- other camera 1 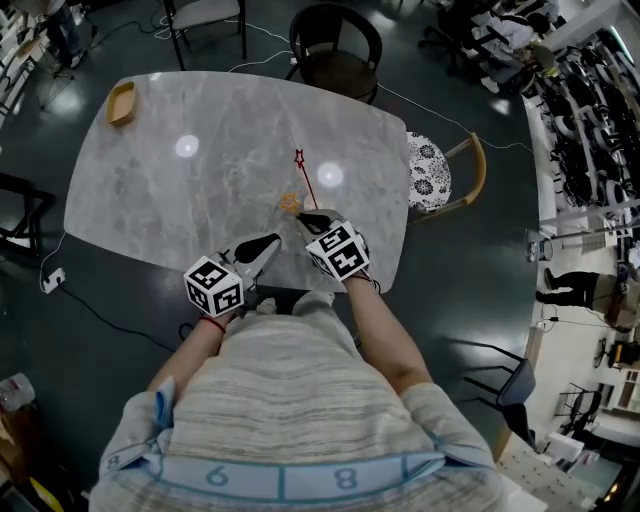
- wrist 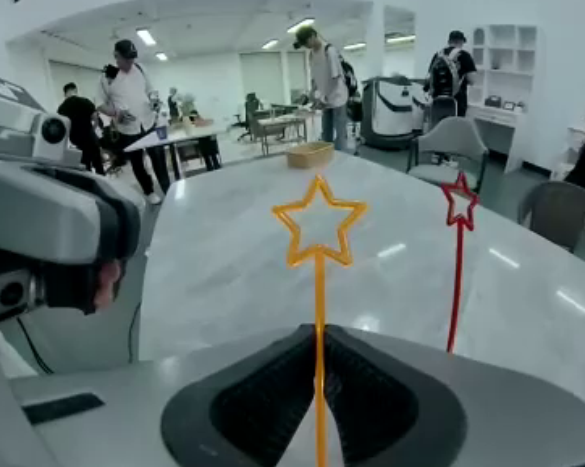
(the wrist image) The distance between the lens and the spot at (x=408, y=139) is 11 ft.
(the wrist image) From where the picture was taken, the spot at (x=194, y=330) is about 1 ft away.
